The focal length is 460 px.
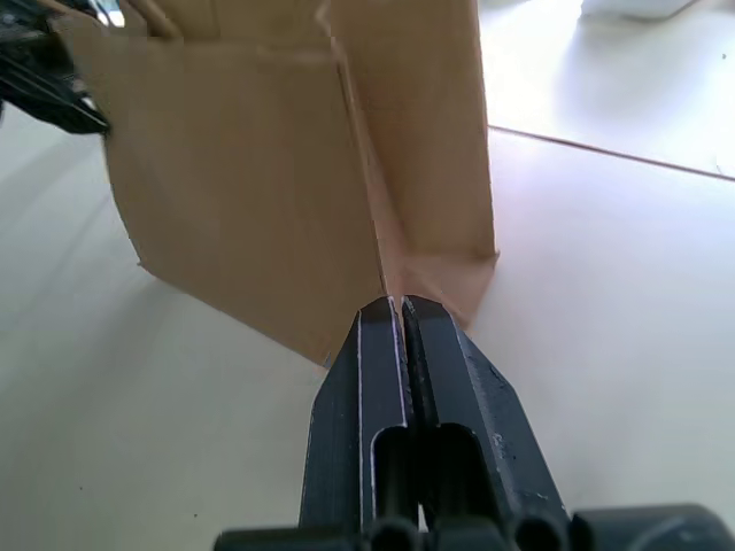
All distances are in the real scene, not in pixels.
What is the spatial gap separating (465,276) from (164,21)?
0.518ft

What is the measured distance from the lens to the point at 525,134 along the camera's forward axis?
300 millimetres

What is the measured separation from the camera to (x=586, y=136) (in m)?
0.288

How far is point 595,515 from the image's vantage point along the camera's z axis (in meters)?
0.051

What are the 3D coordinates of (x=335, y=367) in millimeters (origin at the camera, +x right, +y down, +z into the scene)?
(-4, 15, 73)

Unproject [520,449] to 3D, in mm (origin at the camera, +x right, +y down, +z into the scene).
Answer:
(21, 23, 60)

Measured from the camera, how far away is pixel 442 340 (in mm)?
73

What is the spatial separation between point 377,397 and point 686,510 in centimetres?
3.8

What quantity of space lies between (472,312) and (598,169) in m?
0.131

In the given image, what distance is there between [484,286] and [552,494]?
6.56 inches

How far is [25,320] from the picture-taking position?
11.27 inches

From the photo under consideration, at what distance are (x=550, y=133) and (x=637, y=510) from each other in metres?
0.288

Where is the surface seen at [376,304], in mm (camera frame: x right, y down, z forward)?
(3, 6, 89)

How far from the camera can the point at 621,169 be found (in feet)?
0.857

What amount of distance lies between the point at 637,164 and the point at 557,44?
16.2 cm

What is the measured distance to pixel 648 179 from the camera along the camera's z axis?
25.2cm

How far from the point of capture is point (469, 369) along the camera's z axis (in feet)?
0.226

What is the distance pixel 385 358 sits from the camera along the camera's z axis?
0.238 ft
